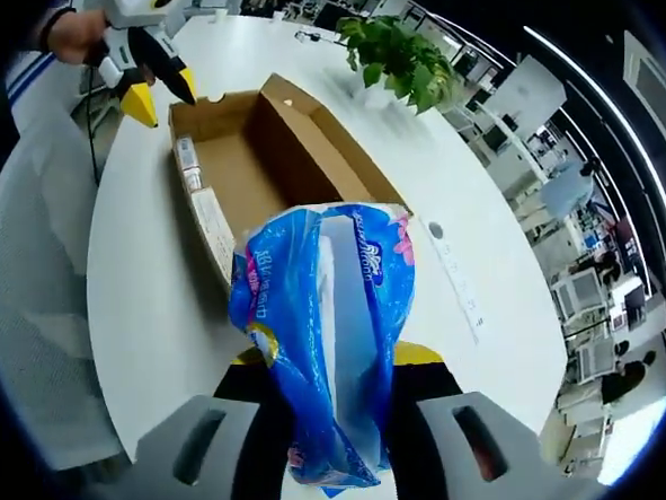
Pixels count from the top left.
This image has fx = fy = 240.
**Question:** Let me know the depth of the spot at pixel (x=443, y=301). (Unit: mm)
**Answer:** 372 millimeters

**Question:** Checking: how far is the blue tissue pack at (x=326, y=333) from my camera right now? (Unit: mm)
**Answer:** 73 millimeters

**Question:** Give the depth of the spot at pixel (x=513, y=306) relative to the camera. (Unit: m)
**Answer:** 0.461 meters

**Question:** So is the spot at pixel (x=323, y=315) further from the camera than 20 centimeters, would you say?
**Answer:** no

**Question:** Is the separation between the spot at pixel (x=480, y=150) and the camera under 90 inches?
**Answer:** no

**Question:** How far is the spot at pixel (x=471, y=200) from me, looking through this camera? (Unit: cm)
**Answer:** 58.9 centimeters

